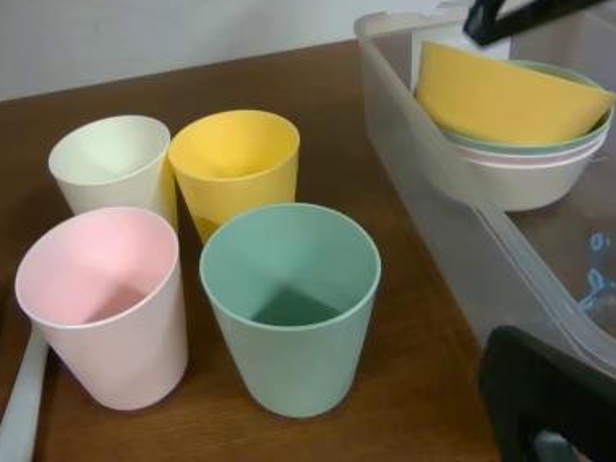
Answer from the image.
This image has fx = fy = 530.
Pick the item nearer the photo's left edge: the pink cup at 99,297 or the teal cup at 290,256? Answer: The pink cup
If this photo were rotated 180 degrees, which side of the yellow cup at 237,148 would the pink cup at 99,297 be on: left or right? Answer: Right
